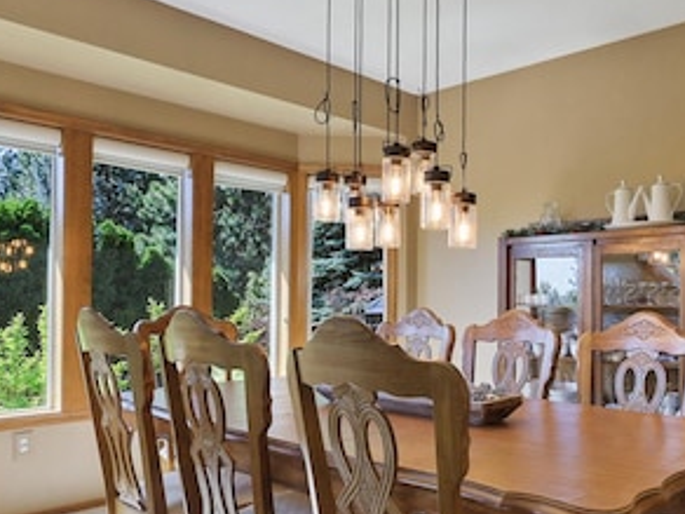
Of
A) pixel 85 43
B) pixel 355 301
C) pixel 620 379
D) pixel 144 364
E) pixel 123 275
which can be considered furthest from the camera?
pixel 355 301

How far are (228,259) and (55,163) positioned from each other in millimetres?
1096

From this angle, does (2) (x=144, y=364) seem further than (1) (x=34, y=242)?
No

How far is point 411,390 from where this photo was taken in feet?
4.14

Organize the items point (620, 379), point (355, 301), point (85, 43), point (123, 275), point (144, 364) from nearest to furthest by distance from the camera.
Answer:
point (144, 364) → point (620, 379) → point (85, 43) → point (123, 275) → point (355, 301)

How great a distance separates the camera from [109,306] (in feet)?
13.5

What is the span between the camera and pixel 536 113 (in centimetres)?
427

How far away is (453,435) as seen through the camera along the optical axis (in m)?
1.21

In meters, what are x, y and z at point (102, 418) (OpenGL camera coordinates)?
(-0.78, -0.55, -2.42)

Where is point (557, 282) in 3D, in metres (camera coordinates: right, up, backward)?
(1.21, -0.15, -3.72)

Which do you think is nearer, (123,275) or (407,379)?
(407,379)

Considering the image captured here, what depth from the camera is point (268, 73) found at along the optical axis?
4.16 meters

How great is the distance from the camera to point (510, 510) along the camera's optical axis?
4.52 ft

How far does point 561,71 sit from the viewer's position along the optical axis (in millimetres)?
4145

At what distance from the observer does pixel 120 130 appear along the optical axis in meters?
4.17

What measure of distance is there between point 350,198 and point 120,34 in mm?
1715

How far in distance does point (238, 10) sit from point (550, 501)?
3218 millimetres

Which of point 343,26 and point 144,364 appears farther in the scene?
point 343,26

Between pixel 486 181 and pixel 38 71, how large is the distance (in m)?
2.58

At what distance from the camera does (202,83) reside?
3.99 metres

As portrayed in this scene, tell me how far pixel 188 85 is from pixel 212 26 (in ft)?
1.10

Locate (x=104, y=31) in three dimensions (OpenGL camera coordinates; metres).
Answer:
(-1.07, 1.03, -3.57)

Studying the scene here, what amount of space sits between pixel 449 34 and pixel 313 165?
1391mm
